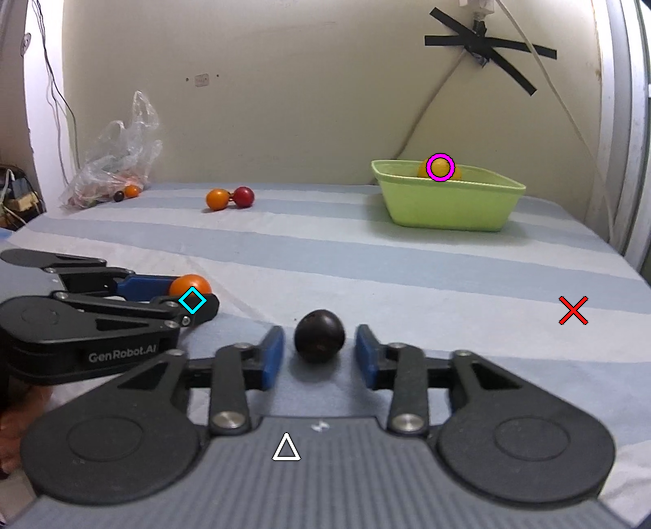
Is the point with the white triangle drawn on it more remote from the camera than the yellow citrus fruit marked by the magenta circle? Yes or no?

no

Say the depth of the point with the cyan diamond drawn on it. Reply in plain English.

The z-distance from the camera to the point with the cyan diamond drawn on it is 0.174 m.

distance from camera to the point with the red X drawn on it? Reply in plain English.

Looking through the camera, the point with the red X drawn on it is about 0.168 m away.

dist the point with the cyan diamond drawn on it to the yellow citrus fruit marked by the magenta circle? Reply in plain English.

Straight-line distance, the point with the cyan diamond drawn on it to the yellow citrus fruit marked by the magenta circle: 0.333 m.

